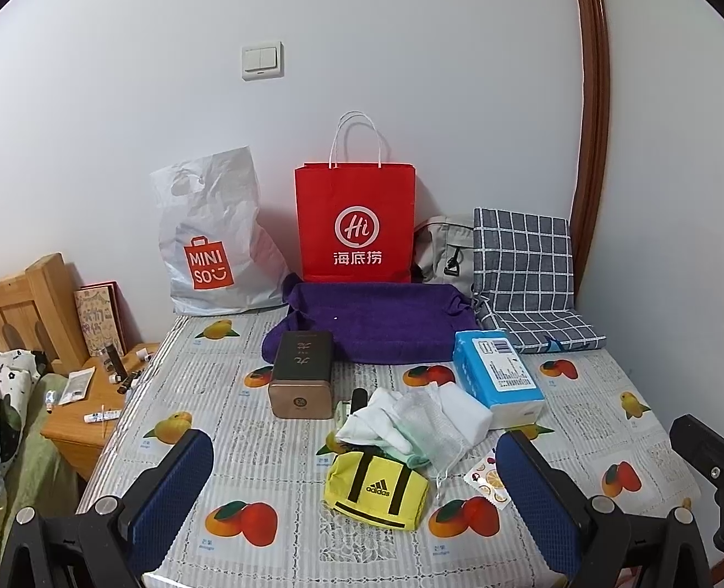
Given the yellow pouch at (376, 490) and the red bag at (356, 229), return the one closer to the camera.

That would be the yellow pouch.

Say whether the purple towel at (369, 323) is located less than 30 centimeters from the camera that shot this.

no

At what distance from the camera does the tablecloth at (471, 565) appear?

About 25 centimeters.

Estimate, in the real 3D scene, the distance from the tablecloth at (471, 565) to the red bag at (356, 229).

Just about 58 centimeters.

Which one is less deep in the scene, the surface at (581, 513) or the surface at (270, 127)?

The surface at (581, 513) is nearer the lens.

does the surface at (323, 179) sit further than 96 centimeters away from the lens

no

How far is the surface at (176, 309) beyond the surface at (294, 340) as seen from the camera?

Estimated 17 centimeters.

